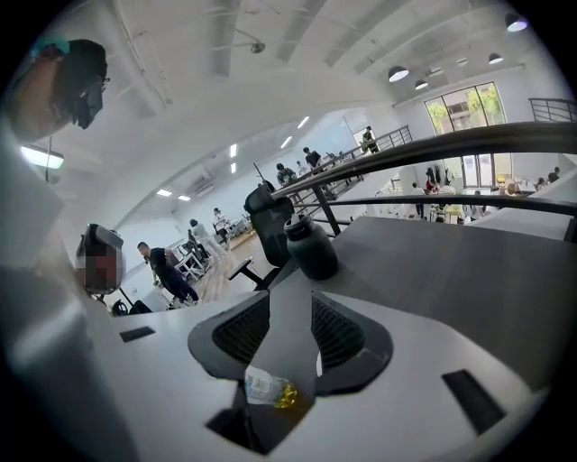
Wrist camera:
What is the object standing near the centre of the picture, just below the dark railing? It is a dark bottle.
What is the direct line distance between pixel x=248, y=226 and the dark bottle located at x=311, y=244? 158.6 centimetres
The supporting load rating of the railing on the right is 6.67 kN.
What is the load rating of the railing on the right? 6.67 kN
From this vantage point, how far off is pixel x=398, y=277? 27.2 centimetres
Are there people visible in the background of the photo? Yes, several people are visible in the background.
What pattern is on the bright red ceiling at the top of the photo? The ceiling is not red; it is white.
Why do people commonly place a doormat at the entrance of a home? A doormat allows people to wipe dirt and moisture from their shoes before entering.
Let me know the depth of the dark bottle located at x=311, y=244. 37.4 centimetres
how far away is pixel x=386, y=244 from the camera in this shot 37.7 centimetres
